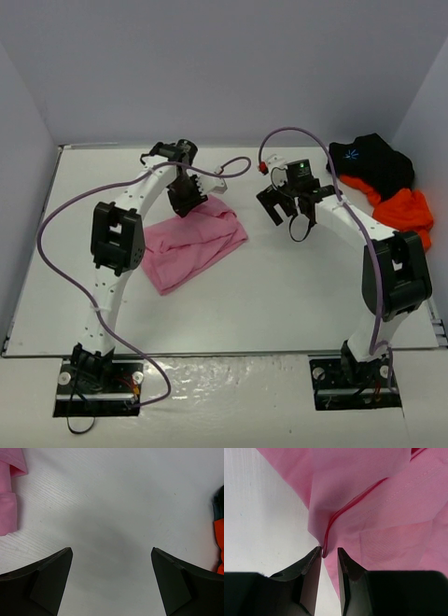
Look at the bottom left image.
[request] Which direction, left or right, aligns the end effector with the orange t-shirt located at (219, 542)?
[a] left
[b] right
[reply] [b] right
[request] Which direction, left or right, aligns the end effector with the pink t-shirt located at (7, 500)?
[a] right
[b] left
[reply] [b] left
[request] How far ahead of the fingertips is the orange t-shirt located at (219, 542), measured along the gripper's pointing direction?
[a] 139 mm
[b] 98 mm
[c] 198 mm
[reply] [b] 98 mm
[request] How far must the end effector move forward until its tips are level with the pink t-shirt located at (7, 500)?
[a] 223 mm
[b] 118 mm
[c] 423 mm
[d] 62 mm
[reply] [d] 62 mm
